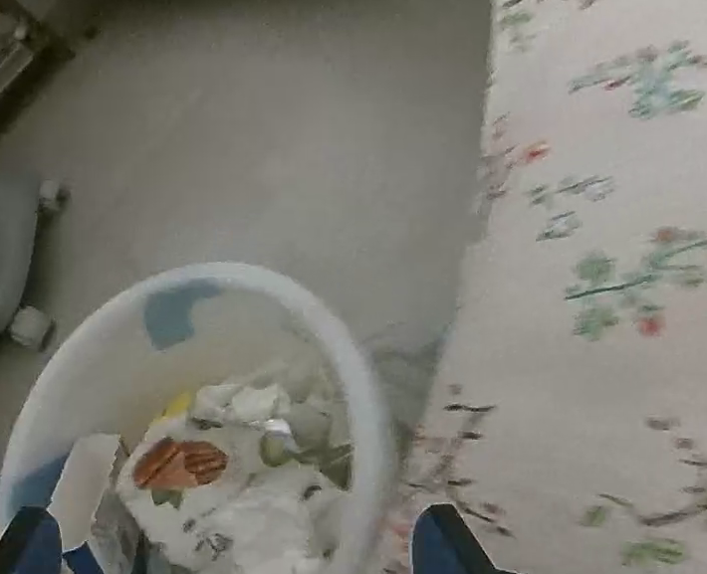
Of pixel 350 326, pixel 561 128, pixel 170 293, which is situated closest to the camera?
pixel 561 128

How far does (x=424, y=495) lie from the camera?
0.529 ft

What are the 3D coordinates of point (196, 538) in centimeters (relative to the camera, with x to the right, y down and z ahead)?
(-6.0, 9.8, 22.1)

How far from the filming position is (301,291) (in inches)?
9.06

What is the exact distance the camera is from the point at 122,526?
229 mm

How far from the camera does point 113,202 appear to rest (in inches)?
36.15

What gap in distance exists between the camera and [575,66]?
217mm

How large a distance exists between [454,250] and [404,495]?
451 millimetres

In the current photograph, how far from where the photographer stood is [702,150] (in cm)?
17.6

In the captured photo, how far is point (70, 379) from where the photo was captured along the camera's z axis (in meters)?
0.271

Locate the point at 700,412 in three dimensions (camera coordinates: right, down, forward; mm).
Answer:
(92, 29, 141)

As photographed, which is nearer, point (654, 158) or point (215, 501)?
point (654, 158)

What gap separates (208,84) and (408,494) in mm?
940

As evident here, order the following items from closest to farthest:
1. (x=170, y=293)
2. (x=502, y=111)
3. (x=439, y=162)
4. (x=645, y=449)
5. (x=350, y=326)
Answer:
(x=645, y=449)
(x=502, y=111)
(x=170, y=293)
(x=350, y=326)
(x=439, y=162)

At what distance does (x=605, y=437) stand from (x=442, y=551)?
0.073 meters

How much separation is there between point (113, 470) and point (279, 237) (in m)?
0.476

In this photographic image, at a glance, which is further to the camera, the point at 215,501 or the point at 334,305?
the point at 334,305

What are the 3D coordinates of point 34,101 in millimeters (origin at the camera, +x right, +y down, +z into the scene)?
(-791, -501, 1378)

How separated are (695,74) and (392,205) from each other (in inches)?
18.87

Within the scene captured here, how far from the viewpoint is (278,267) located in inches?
27.03

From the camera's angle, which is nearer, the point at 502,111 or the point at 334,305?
the point at 502,111

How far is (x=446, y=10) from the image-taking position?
2.630 feet

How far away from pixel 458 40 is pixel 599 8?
576mm
